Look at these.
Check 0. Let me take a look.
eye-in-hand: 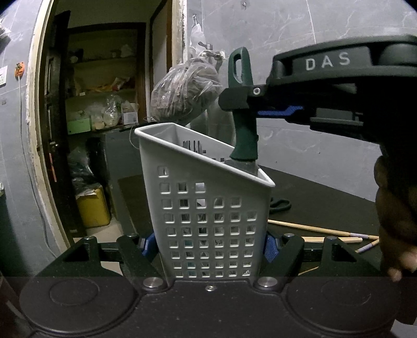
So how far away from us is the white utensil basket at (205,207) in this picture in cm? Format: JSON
{"value_cm": 10.3}

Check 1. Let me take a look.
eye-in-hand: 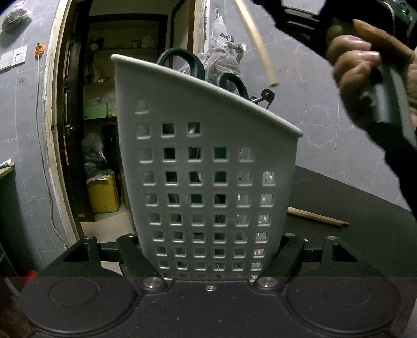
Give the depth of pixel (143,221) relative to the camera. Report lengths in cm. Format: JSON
{"value_cm": 8.5}

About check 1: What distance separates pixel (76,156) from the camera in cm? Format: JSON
{"value_cm": 132.6}

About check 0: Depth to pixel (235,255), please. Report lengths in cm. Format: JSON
{"value_cm": 11.3}

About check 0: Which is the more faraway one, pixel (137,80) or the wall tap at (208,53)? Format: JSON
{"value": "pixel (137,80)"}

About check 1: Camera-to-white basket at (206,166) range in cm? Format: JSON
{"value_cm": 7.7}

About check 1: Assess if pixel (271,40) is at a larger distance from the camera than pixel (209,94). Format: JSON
{"value": true}

